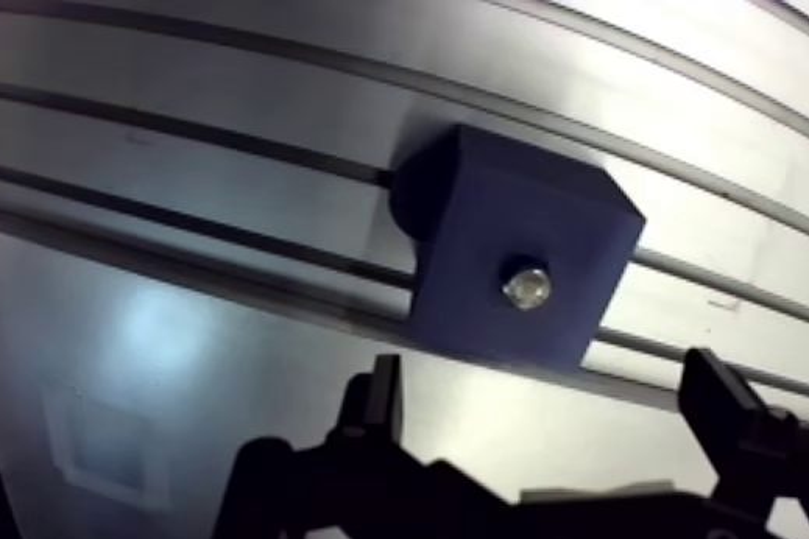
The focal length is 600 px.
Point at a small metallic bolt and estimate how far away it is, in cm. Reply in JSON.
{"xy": [529, 285], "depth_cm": 22.2}
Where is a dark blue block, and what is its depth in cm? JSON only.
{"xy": [507, 206], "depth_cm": 21.3}
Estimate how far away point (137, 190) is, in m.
0.28
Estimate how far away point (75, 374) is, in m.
0.33
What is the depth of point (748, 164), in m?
0.27
